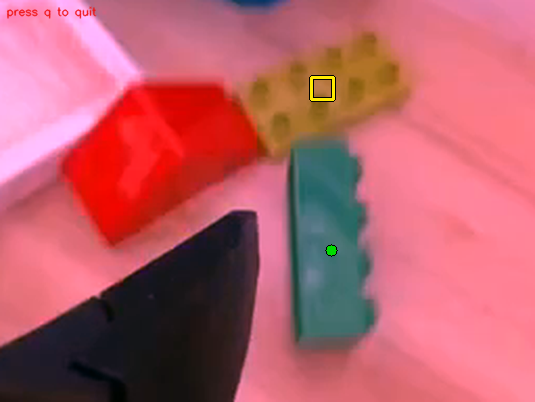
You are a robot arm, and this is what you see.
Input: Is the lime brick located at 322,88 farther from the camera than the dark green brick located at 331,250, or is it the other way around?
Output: the lime brick
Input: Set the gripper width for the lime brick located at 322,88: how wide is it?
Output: 34 mm
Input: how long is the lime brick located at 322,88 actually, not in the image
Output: 62 mm
